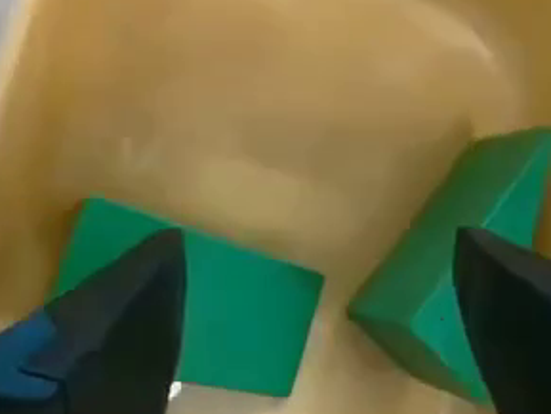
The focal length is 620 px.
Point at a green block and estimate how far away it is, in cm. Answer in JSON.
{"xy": [489, 199], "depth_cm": 14.3}
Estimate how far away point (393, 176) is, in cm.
16.0
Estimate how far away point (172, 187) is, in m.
0.142
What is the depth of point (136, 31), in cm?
14.3
